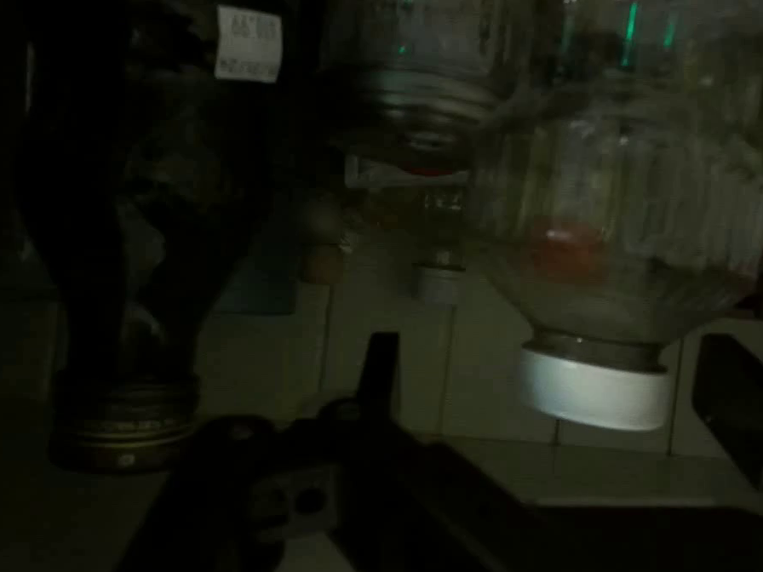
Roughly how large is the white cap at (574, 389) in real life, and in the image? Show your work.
Real size: about 3.7 cm
Opposite edges: (519, 379), (669, 406)
Apparent size = sqrt((669 - 519)^2 + (406 - 379)^2) = 152 px
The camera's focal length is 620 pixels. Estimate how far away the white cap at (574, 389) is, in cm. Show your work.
Depth = focal length * real size / apparent size = 620 * 3.7 / 152 = 15.1 cm
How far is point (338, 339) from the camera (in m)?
0.416
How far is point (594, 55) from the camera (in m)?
0.145
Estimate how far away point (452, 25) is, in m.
0.192
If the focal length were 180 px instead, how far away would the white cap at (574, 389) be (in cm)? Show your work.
Depth = focal length * real size / apparent size = 180 * 3.7 / 152 = 4.4 cm
